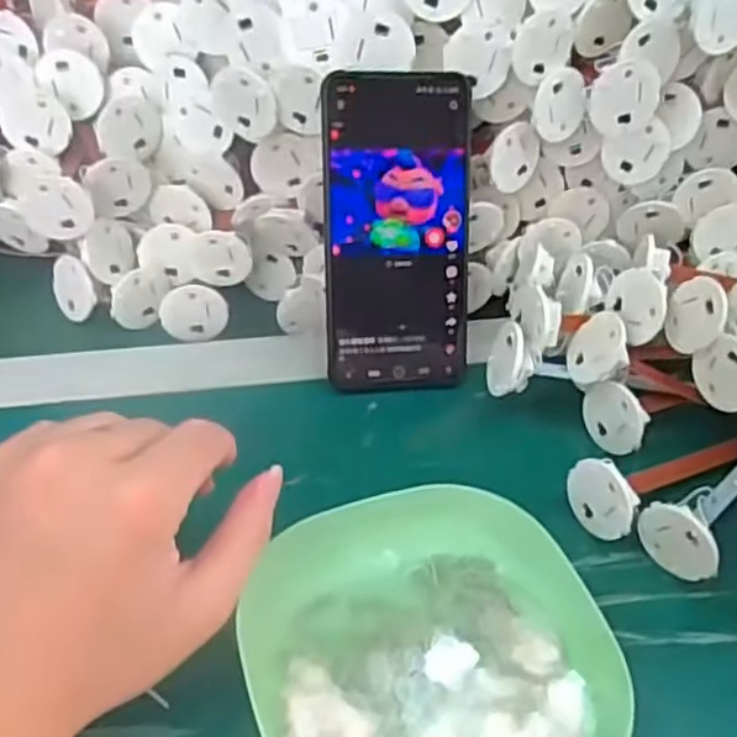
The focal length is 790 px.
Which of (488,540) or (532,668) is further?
(488,540)

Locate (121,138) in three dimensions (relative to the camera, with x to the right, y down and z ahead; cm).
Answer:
(-14.2, -13.2, 45.9)

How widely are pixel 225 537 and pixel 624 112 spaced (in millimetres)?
301

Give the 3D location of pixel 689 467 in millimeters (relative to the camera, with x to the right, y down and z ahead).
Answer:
(163, 50, 399)

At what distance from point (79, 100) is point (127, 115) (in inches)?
1.61

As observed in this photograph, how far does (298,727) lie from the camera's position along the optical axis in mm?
298

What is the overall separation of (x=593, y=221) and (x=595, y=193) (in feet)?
0.056

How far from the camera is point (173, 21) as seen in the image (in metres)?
0.464

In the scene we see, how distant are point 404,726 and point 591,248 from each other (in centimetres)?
29.9

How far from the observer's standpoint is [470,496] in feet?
1.193

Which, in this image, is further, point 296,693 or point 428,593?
point 428,593

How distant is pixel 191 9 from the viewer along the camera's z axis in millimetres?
445

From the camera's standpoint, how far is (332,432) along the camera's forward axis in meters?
0.418

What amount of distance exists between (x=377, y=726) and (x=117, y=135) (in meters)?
0.347

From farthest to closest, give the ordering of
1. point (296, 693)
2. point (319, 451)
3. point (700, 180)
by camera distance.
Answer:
point (700, 180)
point (319, 451)
point (296, 693)

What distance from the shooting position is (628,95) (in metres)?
0.411

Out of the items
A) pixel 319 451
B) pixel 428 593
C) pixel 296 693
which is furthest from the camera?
pixel 319 451

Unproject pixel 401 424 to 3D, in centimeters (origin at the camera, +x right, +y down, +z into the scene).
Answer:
(1.8, 3.1, 43.1)

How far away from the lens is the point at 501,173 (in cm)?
45.3

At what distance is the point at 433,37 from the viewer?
0.428 m

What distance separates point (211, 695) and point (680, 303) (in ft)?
0.972

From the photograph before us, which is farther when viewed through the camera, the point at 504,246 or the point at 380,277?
the point at 504,246

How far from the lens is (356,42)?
15.84 inches
